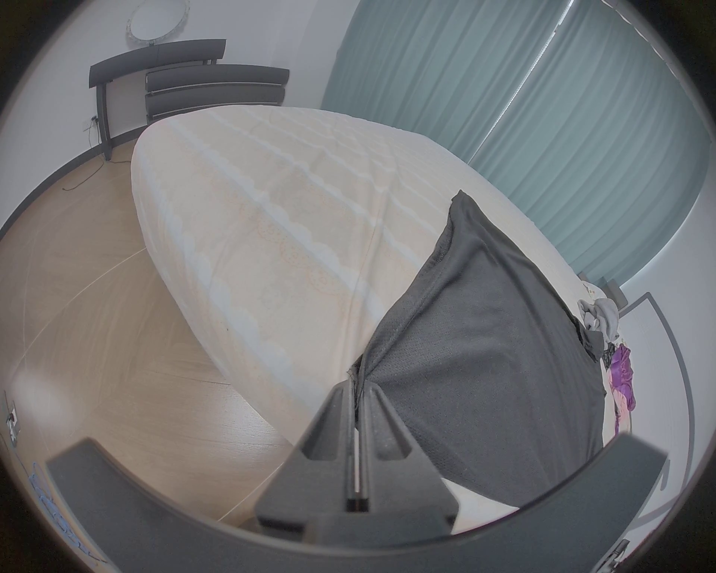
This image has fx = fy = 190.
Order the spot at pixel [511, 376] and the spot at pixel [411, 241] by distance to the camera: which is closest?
The spot at pixel [511, 376] is in front.
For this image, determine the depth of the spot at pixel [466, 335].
The camera is 14.6 cm from the spot at pixel [466, 335].
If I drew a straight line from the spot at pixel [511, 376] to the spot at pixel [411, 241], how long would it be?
Roughly 16.7 cm.
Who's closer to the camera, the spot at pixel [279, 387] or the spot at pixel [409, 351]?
the spot at pixel [279, 387]
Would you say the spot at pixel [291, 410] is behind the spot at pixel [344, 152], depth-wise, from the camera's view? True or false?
false
